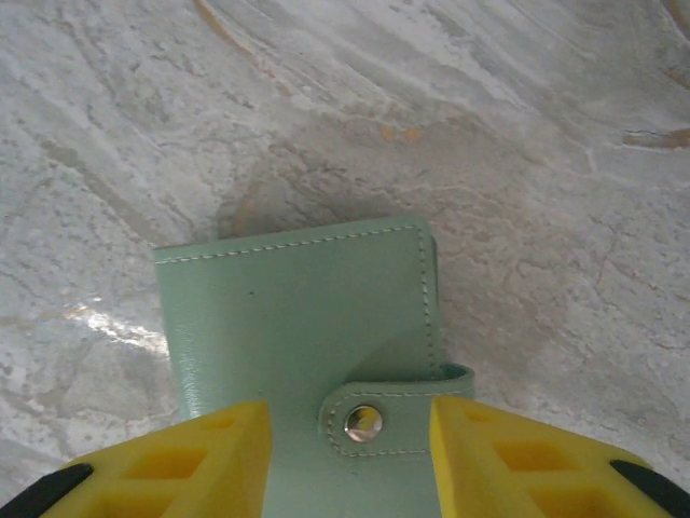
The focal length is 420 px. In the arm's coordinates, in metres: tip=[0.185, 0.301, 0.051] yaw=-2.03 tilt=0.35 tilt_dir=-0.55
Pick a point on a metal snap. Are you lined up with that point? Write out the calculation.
Metal snap: at (363, 422)
Spot straight below the gripper: (349, 391)
Error right in the picture ≈ 0.003 m
Error up in the picture ≈ -0.009 m
Picture right, in the arm's axes = (cos(yaw), sin(yaw)) = (cos(-2.03), sin(-2.03)) = (-0.443, -0.896)
Picture up, in the arm's axes = (-sin(yaw), cos(yaw)) = (0.896, -0.443)
Move = error right × picture right + error up × picture up = 0.003 × (-0.443, -0.896) + (-0.009) × (0.896, -0.443) = (-0.009, 0.001) m
Goal = tip + move = (0.185, 0.301) + (-0.009, 0.001) = (0.176, 0.302) m
Length of the move = √((-0.009)² + 0.001²) = 0.009 m
Lined up (within 0.02 m)? 0.009 < 0.02, so yes
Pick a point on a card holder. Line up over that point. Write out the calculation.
Card holder: at (292, 325)
Spot straight below the gripper: (349, 391)
Error right in the picture ≈ -0.014 m
Error up in the picture ≈ 0.018 m
Picture right, in the arm's axes = (cos(yaw), sin(yaw)) = (cos(-2.03), sin(-2.03)) = (-0.443, -0.896)
Picture up, in the arm's axes = (-sin(yaw), cos(yaw)) = (0.896, -0.443)
Move = error right × picture right + error up × picture up = -0.014 × (-0.443, -0.896) + 0.018 × (0.896, -0.443) = (0.022, 0.005) m
Goal = tip + move = (0.185, 0.301) + (0.022, 0.005) = (0.207, 0.306) m
Length of the move = √(0.022² + 0.005²) = 0.023 m
Lined up before moving (within 0.02 m)? 0.023 ≥ 0.02, so no
